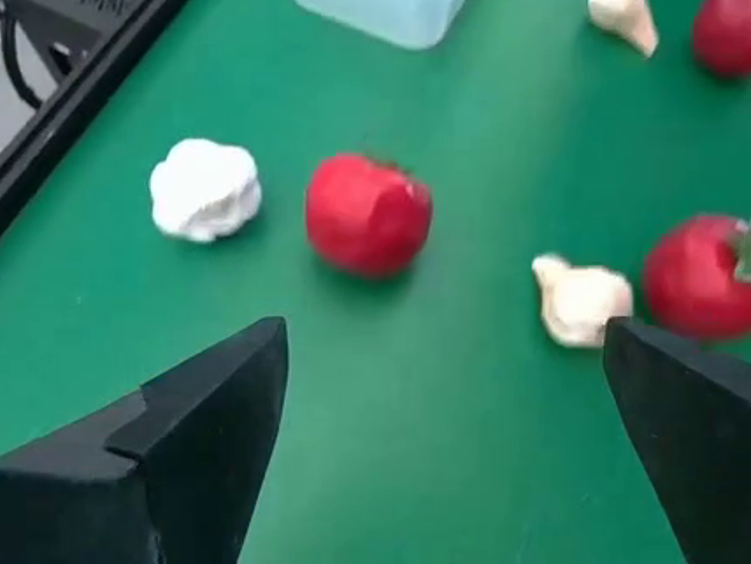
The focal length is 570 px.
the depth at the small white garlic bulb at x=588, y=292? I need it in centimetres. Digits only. 29.7
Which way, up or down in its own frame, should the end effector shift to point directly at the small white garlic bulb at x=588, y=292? down
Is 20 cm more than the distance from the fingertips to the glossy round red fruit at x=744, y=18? no
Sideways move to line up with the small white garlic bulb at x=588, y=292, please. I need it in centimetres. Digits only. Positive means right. 9.0
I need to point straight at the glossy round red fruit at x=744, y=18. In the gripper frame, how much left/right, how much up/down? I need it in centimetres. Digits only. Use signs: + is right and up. 22.8, 7.6
